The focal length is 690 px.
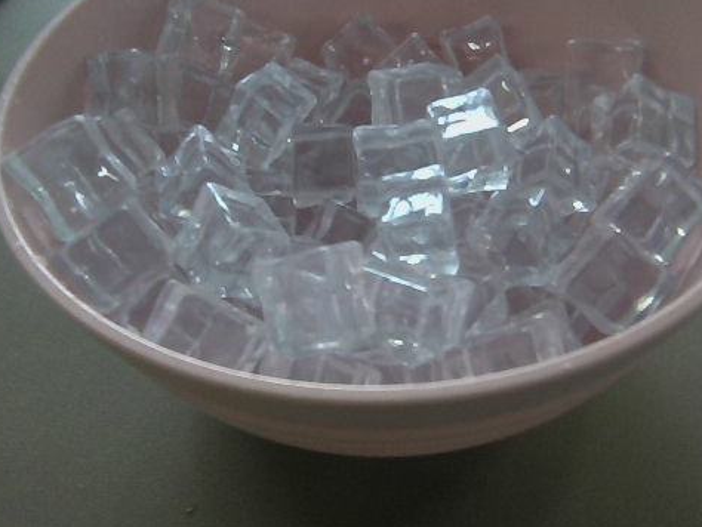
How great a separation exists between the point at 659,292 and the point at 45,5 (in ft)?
1.209

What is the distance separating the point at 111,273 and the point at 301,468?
8.5 cm

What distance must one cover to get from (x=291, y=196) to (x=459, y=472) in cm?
9.9

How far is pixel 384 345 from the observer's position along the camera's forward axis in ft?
0.533

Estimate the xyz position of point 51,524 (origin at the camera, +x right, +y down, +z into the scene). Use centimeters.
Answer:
(-8.9, 7.8, 20.6)

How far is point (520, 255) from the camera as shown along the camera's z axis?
190 mm

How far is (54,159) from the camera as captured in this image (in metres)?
0.168

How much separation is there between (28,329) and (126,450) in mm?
66

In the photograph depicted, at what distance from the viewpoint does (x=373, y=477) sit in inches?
8.22

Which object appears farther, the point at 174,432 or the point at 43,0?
the point at 43,0

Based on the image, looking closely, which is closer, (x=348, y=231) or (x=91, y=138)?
(x=91, y=138)

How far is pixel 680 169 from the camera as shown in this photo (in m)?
0.180

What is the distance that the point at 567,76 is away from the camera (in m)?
0.237

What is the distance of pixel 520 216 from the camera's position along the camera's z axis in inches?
7.74

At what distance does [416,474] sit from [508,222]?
0.264 feet

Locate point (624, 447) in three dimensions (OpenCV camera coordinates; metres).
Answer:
(0.083, 0.056, 0.210)

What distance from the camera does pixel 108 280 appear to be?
0.170 m

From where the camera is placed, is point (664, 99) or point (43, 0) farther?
point (43, 0)

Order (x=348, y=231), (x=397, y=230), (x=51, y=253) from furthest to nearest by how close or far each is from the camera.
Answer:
(x=348, y=231)
(x=397, y=230)
(x=51, y=253)

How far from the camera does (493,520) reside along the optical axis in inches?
7.83

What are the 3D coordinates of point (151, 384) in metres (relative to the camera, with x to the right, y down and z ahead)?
(-0.067, 0.041, 0.234)

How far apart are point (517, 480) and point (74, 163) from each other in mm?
152

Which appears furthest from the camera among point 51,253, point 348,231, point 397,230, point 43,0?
point 43,0
